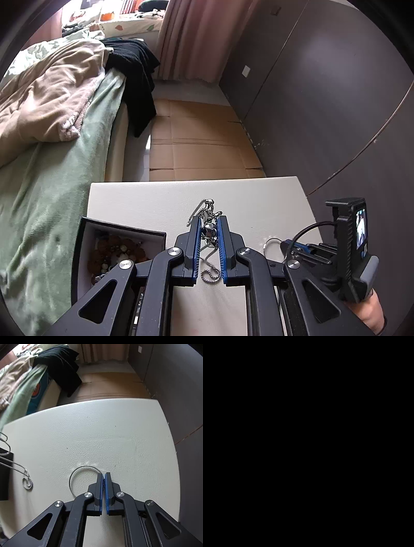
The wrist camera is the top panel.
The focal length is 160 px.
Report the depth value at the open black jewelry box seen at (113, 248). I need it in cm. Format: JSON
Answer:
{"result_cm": 15.8}
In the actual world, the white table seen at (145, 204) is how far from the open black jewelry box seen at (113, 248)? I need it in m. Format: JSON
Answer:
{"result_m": 0.086}
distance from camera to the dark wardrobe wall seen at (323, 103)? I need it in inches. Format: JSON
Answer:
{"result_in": 20.6}
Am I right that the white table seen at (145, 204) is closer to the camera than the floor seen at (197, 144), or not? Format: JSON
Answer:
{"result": true}
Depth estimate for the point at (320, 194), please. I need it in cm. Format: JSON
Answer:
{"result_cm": 59.4}
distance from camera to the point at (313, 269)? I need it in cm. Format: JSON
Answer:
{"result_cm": 13.5}
